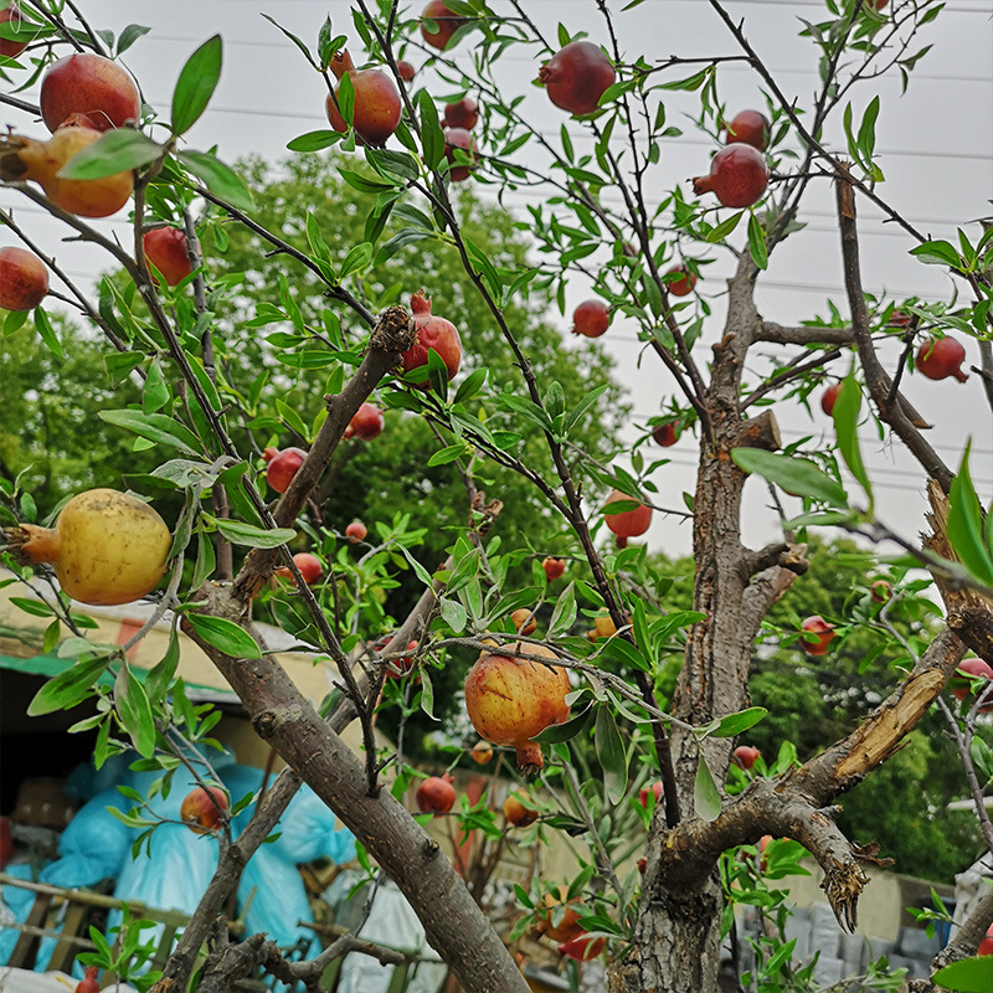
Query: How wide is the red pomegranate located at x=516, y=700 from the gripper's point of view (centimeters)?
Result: 6.2
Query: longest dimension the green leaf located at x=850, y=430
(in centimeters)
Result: 5.2
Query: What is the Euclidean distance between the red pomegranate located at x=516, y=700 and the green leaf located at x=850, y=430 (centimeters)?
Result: 36.3
